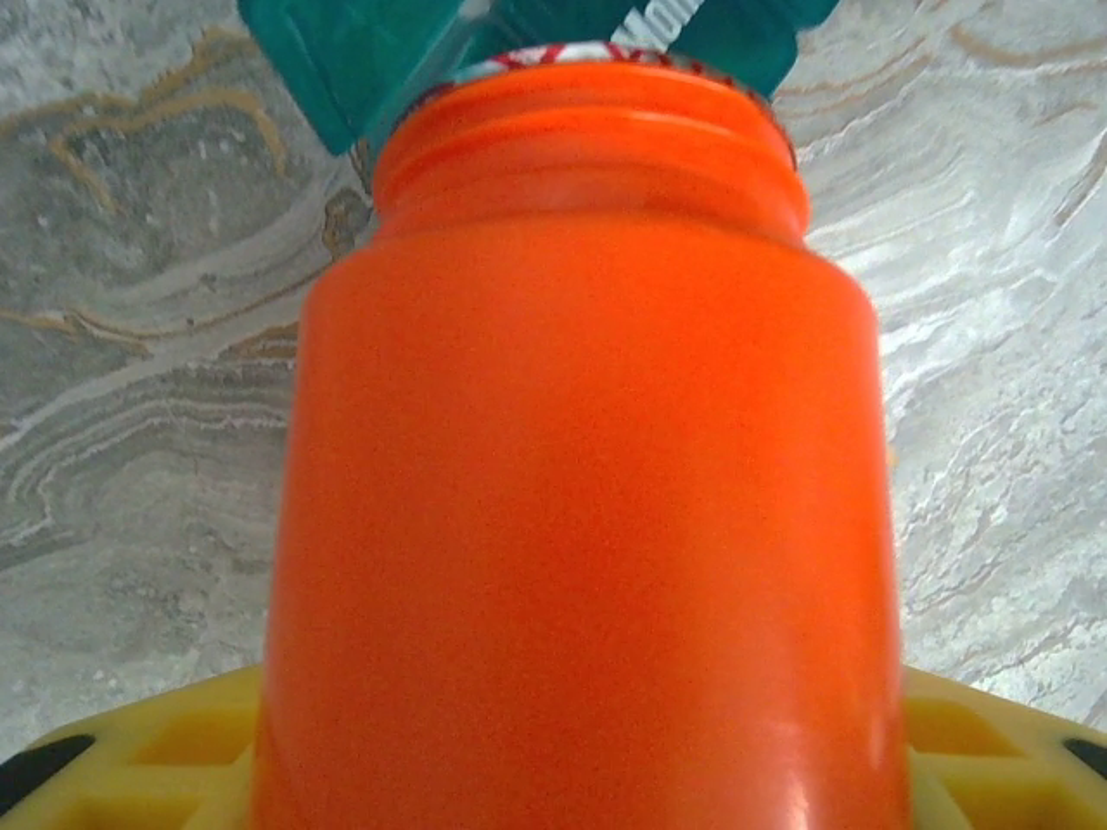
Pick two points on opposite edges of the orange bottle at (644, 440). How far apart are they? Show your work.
Real size ≈ 5.5 cm
Edges: (291, 440), (883, 440)
Apparent size = 883 - 291 = 592 px
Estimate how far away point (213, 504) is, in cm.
10.9
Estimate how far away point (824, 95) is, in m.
0.128
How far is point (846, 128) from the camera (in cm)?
13.0
